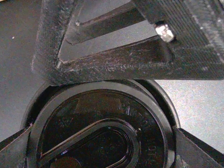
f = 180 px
<question>From the camera, how far is the round black lid at 98,139? (in inches) Tell me briefly.</question>
<answer>3.6 inches or so.</answer>
<question>Is it the case that point 136,3 is closer to the camera than point 194,134?</question>
<answer>Yes.</answer>
<question>How much is the distance from point 140,35 to the round black lid at 98,139? (in inches) Tell me briefly.</question>
<answer>Roughly 5.7 inches in a straight line.</answer>
<question>Who's farther from the camera here, point 169,96 or point 120,134? Tell me briefly.</question>
<answer>Point 169,96 is deeper.</answer>
